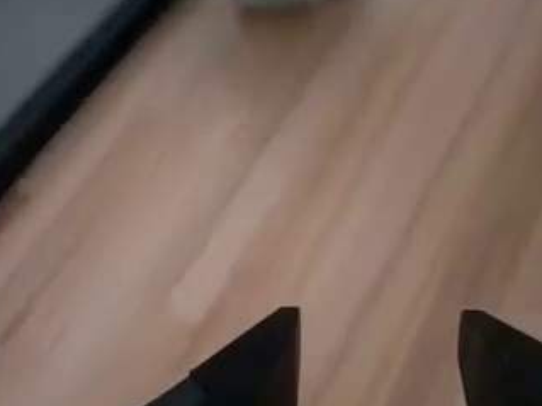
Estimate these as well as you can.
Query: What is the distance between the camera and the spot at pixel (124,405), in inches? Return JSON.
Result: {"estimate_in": 9.5}
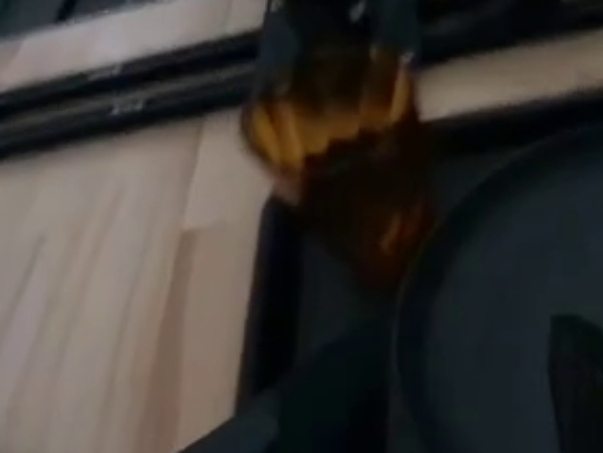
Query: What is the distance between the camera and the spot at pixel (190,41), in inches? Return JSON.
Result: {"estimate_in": 24.5}
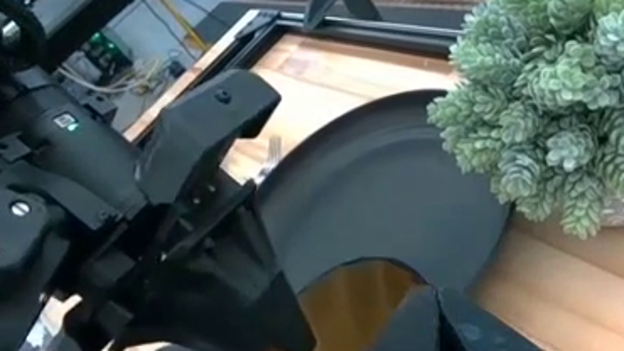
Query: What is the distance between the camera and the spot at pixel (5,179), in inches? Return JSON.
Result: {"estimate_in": 8.5}
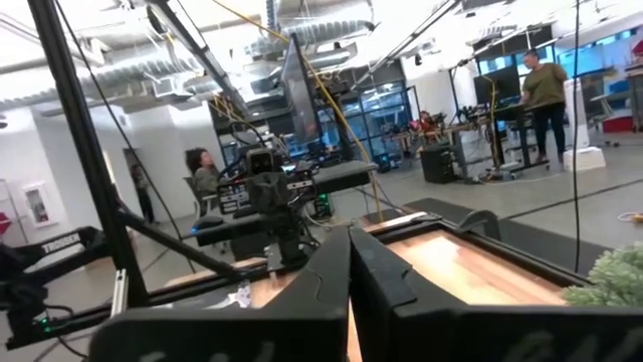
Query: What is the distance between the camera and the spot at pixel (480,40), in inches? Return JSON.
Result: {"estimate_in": 205.2}
